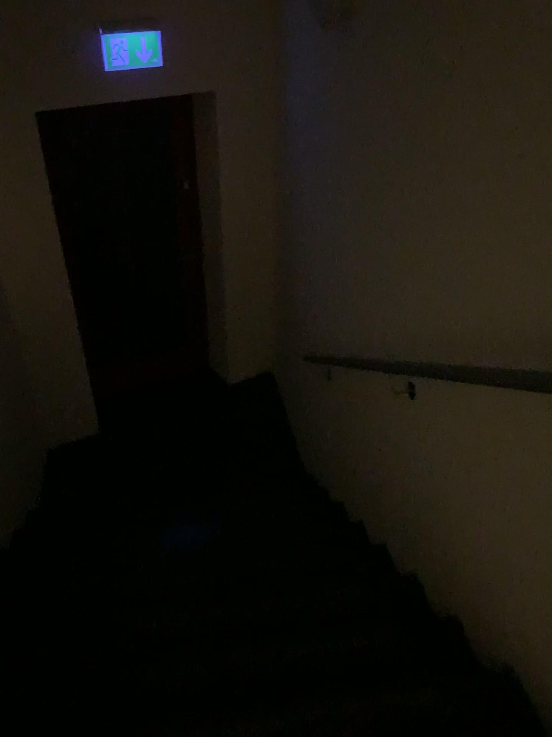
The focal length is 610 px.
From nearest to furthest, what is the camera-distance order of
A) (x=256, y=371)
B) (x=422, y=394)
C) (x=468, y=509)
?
(x=468, y=509) → (x=422, y=394) → (x=256, y=371)

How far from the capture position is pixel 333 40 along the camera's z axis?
7.90 feet

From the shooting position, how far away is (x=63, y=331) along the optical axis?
12.2 feet

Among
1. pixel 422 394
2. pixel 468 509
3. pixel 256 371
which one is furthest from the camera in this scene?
pixel 256 371

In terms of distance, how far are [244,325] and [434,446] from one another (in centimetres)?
281

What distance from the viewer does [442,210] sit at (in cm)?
165

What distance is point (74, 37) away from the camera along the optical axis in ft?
9.80

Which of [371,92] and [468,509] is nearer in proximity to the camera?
[468,509]

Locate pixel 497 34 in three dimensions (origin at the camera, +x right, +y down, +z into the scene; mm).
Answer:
(471, -689, 1298)

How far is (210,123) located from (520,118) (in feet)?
9.22

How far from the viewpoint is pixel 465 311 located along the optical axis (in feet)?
5.18

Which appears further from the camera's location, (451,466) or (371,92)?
(371,92)

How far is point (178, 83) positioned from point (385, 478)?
2421 mm

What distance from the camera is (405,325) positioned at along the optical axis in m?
2.02

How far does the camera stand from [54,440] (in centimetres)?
387

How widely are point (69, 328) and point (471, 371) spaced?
9.16 feet

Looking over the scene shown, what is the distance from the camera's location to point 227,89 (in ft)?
11.8

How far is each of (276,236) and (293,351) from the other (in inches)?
29.6

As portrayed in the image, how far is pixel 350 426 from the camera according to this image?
109 inches

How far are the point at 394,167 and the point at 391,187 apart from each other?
7 cm

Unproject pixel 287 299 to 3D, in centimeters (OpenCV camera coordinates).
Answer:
(8, -39, 394)

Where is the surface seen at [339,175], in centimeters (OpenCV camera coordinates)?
(27, -76, 254)
